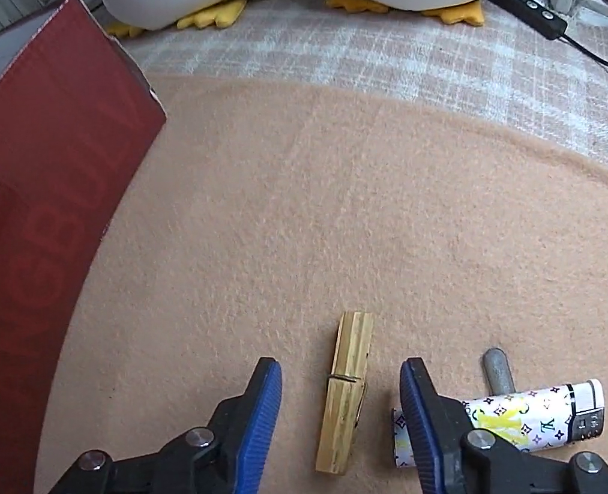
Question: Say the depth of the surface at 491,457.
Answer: Around 0.062 m

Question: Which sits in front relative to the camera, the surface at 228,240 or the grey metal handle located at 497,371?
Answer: The grey metal handle located at 497,371

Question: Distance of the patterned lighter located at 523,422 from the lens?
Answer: Around 0.101 m

